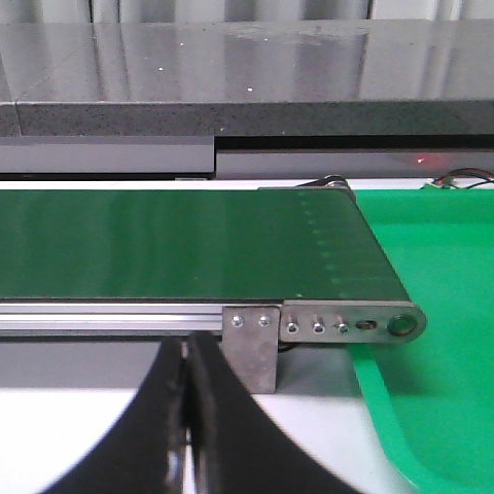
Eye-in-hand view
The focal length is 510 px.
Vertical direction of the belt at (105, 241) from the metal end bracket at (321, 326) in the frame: up
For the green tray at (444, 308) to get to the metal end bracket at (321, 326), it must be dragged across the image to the left.
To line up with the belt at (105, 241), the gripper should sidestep left.
